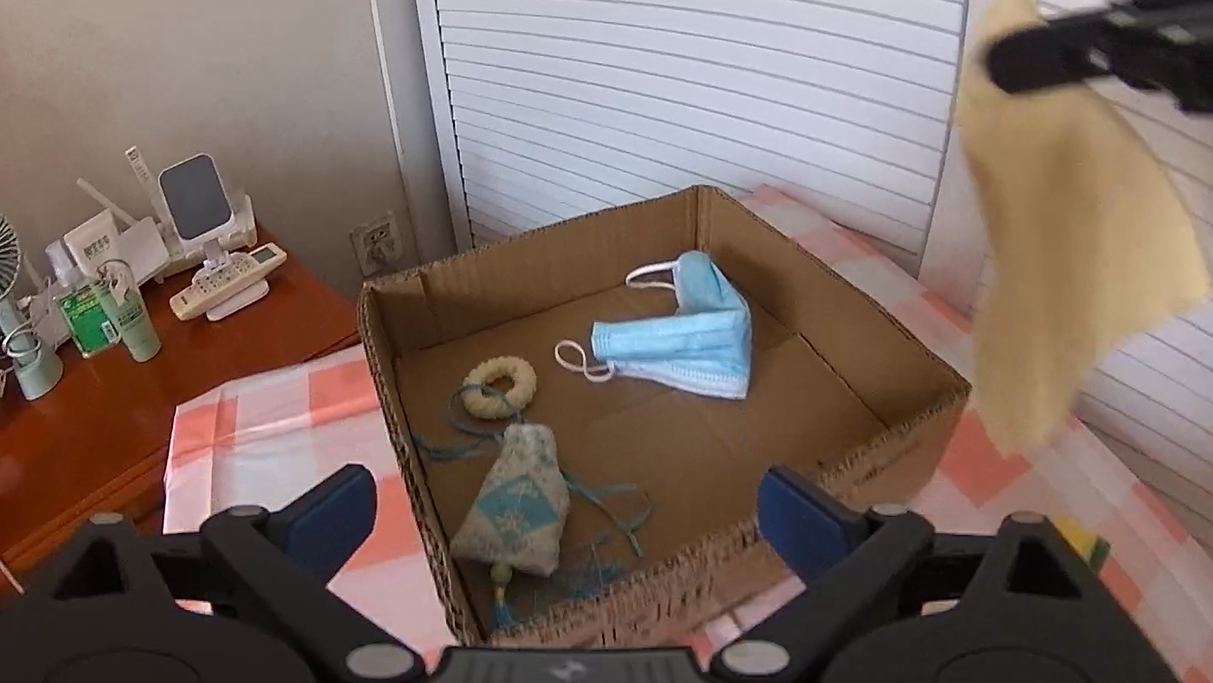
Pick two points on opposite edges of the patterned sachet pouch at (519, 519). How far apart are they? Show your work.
Actual span ≈ 4.4 cm
Opposite edges: (475, 498), (560, 540)
Span in pixels = √((560 - 475)² + (540 - 498)²) = 95 px
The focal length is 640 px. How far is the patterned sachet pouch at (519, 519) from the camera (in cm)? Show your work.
Depth = focal length × actual span / span in pixels = 640 × 4.4 / 95 = 29.6 cm
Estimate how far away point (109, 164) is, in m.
0.652
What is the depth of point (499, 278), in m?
0.414
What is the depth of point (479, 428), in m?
0.354
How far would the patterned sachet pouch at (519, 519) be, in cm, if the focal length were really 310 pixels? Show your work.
Depth = focal length × actual span / span in pixels = 310 × 4.4 / 95 = 14.4 cm
